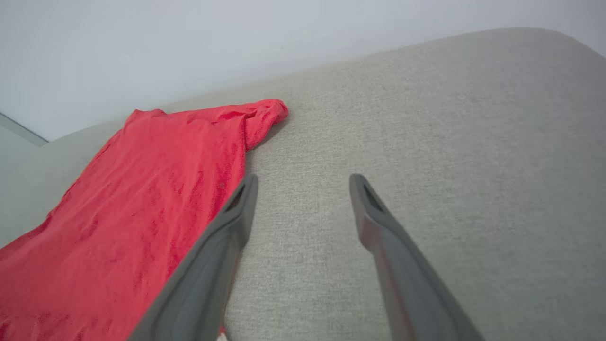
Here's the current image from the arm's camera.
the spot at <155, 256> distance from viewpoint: 21.4 centimeters
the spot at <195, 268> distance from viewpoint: 6.5 centimeters
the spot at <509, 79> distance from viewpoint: 24.1 centimeters
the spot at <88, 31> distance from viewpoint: 48.6 centimeters
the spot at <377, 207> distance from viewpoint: 8.7 centimeters
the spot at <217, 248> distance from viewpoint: 7.2 centimeters
